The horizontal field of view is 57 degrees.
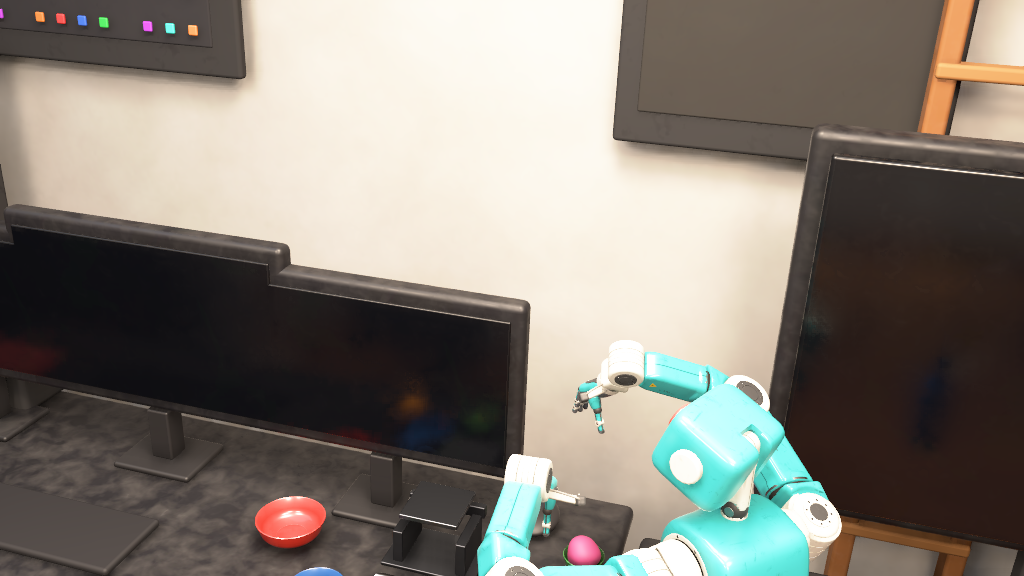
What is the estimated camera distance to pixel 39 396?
2.18 meters

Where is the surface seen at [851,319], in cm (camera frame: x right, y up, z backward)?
(59.3, -5.5, -164.7)

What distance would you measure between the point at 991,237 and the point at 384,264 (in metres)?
1.41

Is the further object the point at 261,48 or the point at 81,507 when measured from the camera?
the point at 261,48

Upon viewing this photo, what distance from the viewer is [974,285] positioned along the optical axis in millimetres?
1567

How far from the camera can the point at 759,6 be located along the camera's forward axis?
1861 mm

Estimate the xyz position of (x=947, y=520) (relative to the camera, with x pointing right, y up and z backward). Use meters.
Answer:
(0.801, -0.428, -1.736)

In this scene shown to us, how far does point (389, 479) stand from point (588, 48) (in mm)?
1009

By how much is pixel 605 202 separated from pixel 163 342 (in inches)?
39.61

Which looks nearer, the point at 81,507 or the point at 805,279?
the point at 805,279

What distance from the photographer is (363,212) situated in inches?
93.40

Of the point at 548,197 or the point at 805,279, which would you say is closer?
the point at 805,279

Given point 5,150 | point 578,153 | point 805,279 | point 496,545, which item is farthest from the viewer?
point 5,150

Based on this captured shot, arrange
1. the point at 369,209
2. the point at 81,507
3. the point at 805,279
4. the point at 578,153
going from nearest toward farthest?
the point at 805,279
the point at 81,507
the point at 578,153
the point at 369,209

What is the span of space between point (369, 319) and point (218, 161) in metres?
0.97

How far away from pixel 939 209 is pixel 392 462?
107.5 cm

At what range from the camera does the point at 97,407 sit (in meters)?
2.20

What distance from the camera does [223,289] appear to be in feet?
5.82

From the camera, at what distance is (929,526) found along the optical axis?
175.2 cm

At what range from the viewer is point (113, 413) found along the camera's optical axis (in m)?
2.17

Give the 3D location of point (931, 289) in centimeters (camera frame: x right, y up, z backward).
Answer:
(70.6, -0.3, -158.9)

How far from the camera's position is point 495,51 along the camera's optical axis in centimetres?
212.3

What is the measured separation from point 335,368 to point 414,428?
186mm
